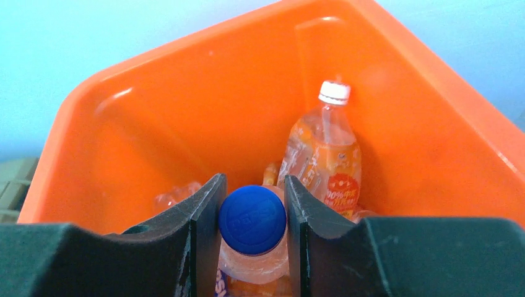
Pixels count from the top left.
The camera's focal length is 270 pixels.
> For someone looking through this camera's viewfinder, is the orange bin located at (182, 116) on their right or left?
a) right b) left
b
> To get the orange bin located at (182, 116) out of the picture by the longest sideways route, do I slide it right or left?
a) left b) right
b
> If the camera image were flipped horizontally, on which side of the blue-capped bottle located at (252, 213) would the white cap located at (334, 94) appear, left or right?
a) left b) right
a
